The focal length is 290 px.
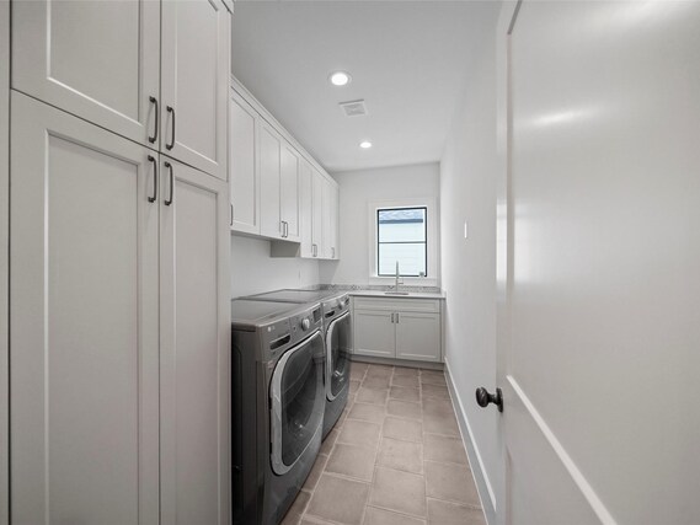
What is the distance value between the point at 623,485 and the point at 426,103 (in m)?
2.49

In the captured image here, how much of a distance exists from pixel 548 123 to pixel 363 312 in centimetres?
310

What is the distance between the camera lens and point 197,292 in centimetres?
101

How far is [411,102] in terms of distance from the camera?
7.50ft

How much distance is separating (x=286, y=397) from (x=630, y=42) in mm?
1477

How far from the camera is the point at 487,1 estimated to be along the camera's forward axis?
4.60ft

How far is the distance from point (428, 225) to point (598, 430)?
11.7 ft

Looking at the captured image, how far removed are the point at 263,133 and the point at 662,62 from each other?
2073 mm

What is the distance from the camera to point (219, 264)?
113 centimetres

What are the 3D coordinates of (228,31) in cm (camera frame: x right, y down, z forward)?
(-52, -97, 118)

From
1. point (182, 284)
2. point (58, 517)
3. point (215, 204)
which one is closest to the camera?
point (58, 517)

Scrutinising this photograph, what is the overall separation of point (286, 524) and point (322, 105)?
267 centimetres

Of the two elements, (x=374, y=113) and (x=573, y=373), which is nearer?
(x=573, y=373)

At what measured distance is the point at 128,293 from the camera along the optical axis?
0.76 m

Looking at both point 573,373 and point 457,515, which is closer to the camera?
point 573,373

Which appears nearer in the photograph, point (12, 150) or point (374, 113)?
point (12, 150)

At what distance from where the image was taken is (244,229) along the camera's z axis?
1772 millimetres

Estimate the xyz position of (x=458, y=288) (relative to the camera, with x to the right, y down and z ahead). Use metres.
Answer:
(0.88, 0.21, 2.42)

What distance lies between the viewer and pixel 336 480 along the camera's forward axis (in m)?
1.66

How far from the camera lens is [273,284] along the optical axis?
284cm

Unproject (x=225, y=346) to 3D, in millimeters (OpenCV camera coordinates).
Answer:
(-519, 346, 1155)

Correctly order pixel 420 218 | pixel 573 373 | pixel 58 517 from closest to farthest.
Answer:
pixel 573 373
pixel 58 517
pixel 420 218

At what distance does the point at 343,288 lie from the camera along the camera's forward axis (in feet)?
13.4
